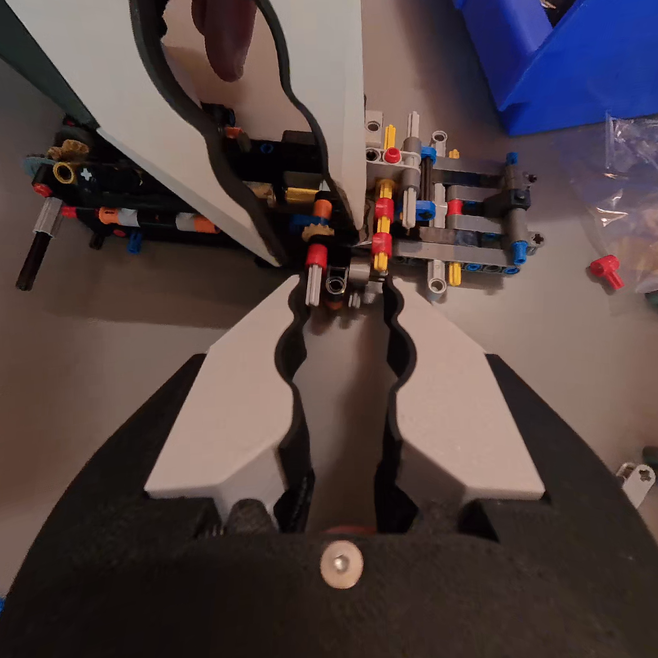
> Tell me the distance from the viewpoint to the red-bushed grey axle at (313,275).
Around 5.1 inches.
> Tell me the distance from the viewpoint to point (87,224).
Around 6.2 inches.
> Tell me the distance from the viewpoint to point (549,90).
Around 5.7 inches.
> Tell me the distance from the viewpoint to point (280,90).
Around 7.4 inches.
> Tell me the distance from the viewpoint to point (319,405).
Around 5.9 inches.
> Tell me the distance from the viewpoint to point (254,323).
Around 4.1 inches.
